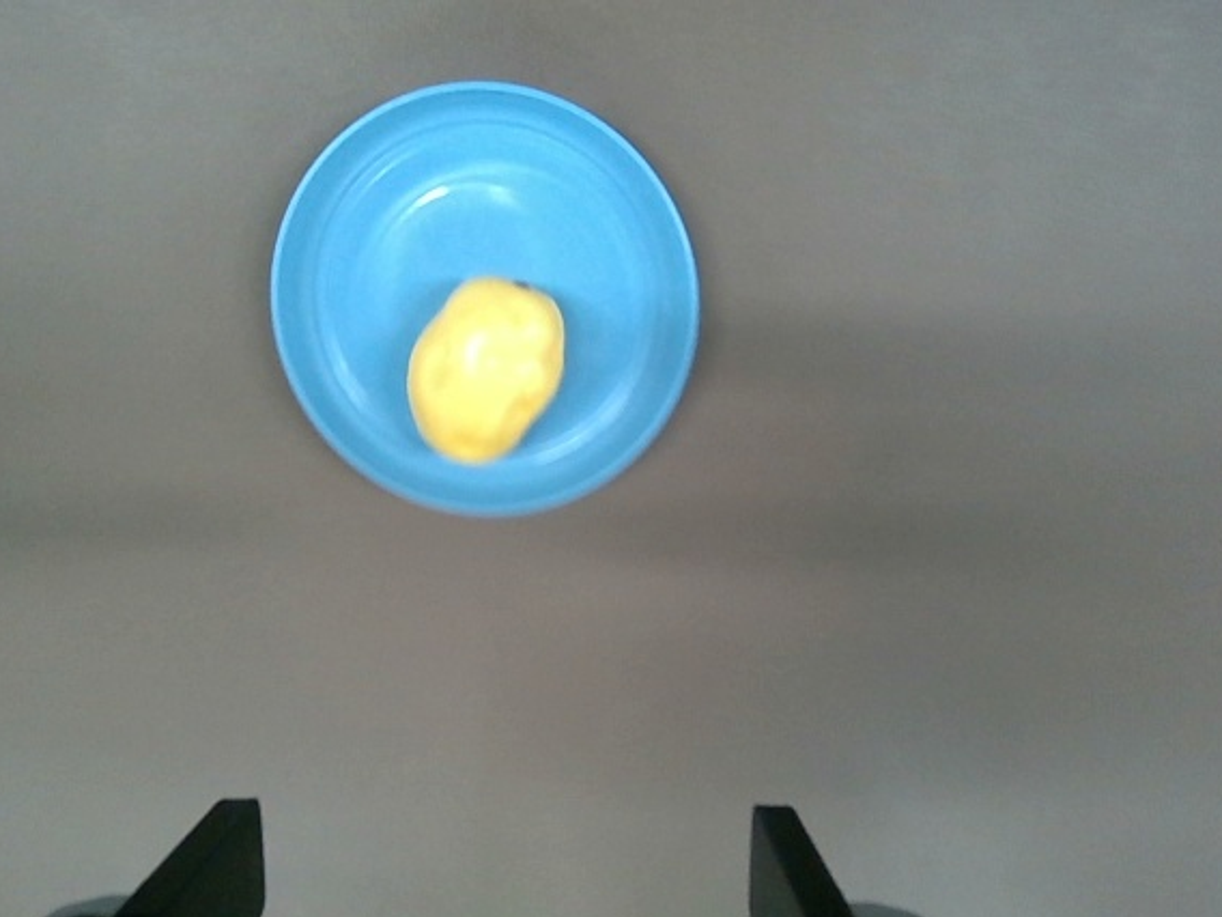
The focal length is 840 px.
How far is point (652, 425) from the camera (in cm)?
42.1
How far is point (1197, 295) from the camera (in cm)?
42.6
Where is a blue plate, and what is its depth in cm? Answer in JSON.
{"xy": [461, 181], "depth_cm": 38.4}
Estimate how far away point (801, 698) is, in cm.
51.6
